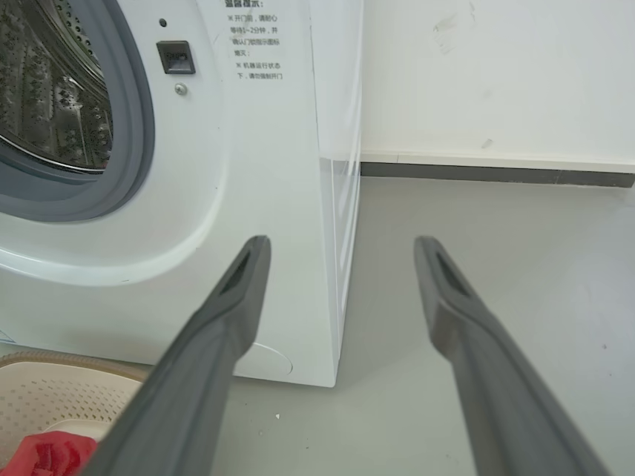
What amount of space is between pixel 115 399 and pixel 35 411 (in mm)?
133

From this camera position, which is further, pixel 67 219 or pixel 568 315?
pixel 568 315

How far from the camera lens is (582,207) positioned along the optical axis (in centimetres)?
82.7

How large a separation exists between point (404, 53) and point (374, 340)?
592 mm

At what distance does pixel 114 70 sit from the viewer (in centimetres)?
26.6

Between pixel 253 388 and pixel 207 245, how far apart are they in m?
0.315

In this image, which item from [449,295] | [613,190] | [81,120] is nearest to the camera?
[449,295]

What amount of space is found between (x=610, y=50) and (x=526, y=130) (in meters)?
0.213

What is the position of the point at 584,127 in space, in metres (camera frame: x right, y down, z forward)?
(0.606, -0.250, 0.778)

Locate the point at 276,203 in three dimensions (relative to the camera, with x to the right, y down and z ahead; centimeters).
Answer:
(-3.4, -2.9, 30.7)

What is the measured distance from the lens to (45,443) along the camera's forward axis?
461 mm

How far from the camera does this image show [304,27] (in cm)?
21.1

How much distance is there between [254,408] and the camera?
0.555m

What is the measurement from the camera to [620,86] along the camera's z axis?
0.707 m

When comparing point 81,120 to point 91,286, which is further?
point 81,120

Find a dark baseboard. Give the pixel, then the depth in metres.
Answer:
[494,174], 0.899 metres

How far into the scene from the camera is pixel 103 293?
1.472 feet

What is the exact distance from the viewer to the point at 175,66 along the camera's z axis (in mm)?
259
